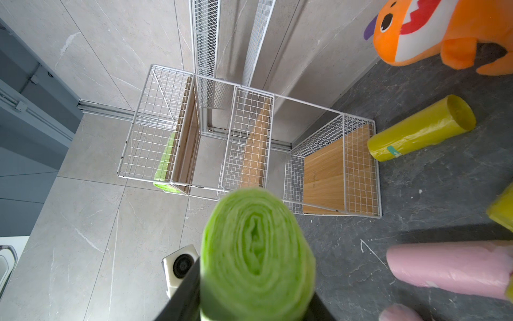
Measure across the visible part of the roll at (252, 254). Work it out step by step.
True span ≈ 4.3 cm
Edges: (201, 254), (312, 254)
Apparent span = 312 - 201 = 111 px
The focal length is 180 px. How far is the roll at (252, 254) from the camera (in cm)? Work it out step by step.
Distance = focal length * true span / apparent span = 180 * 4.3 / 111 = 7.0 cm
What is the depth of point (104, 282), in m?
0.610
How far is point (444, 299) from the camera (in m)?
0.247
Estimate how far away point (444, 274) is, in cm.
22.1
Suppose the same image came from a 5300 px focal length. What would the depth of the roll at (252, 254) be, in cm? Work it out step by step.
Distance = focal length * true span / apparent span = 5300 * 4.3 / 111 = 205.3 cm
